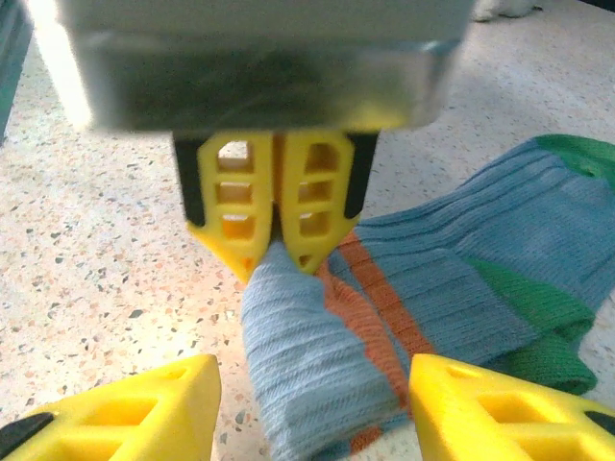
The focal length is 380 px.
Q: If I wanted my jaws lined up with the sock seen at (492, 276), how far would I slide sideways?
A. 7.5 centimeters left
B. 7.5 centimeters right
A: B
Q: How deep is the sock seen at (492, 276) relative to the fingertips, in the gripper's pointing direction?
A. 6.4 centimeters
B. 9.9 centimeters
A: A
